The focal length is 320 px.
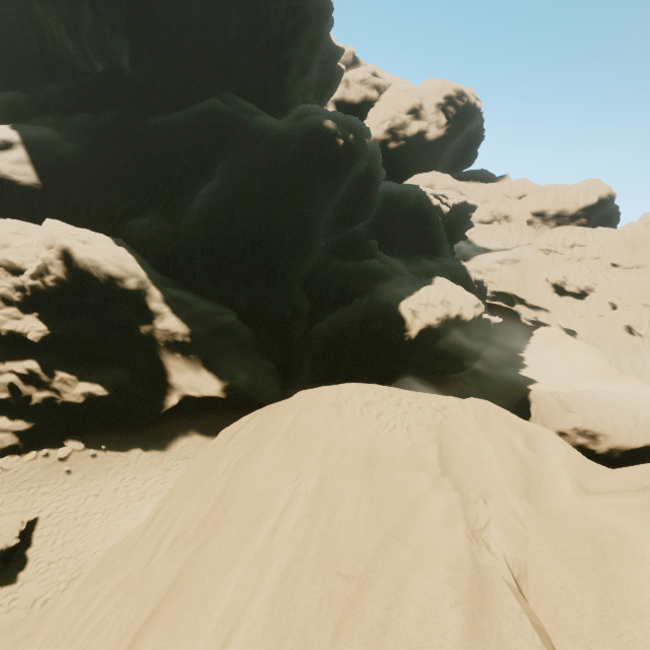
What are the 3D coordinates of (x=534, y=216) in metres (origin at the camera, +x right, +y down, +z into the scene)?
(47.87, -24.69, 74.19)

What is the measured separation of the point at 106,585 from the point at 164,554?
1.30m

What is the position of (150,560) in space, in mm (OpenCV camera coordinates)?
(-3699, 4993, 6902)

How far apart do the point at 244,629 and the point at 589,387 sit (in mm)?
47510

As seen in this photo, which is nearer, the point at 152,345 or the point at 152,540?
the point at 152,540

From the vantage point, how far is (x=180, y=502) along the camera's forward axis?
8070 millimetres

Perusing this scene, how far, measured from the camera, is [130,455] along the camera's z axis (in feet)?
65.7

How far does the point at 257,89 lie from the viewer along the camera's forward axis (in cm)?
4119

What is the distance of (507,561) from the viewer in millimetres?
4238

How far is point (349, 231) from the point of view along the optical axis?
40.7 metres

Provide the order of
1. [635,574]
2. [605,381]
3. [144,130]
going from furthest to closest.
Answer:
[605,381]
[144,130]
[635,574]

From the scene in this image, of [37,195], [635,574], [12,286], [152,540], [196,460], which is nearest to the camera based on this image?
[635,574]

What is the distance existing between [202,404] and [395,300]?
18627mm

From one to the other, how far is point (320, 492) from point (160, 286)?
24.5 meters

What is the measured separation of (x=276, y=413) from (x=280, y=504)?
12.5ft

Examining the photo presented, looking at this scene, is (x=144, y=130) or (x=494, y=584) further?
(x=144, y=130)

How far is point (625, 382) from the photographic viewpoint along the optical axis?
3959 centimetres

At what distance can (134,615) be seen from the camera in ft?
16.9

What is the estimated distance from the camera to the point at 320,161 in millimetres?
31094

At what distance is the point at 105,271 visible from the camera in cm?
2256

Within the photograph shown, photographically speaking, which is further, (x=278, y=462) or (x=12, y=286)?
(x=12, y=286)

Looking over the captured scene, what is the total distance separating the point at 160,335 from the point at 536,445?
23764 mm

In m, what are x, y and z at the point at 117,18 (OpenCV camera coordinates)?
(-20.89, -30.80, 32.69)
